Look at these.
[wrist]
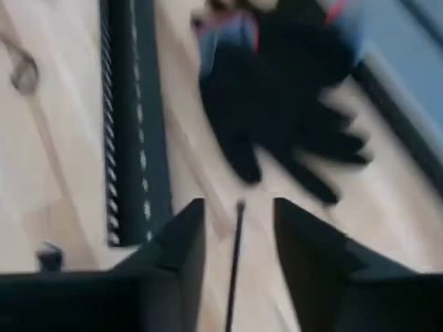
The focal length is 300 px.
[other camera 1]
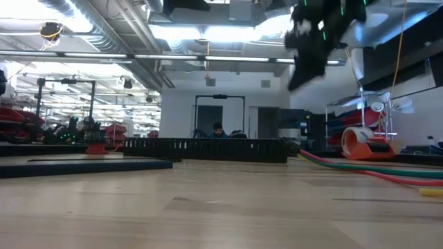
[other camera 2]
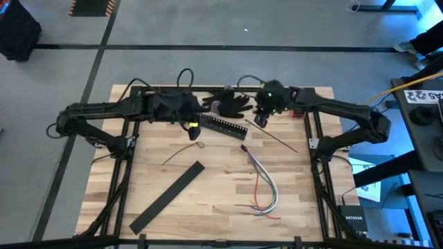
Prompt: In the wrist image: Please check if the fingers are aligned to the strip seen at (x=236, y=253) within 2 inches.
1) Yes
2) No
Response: 2

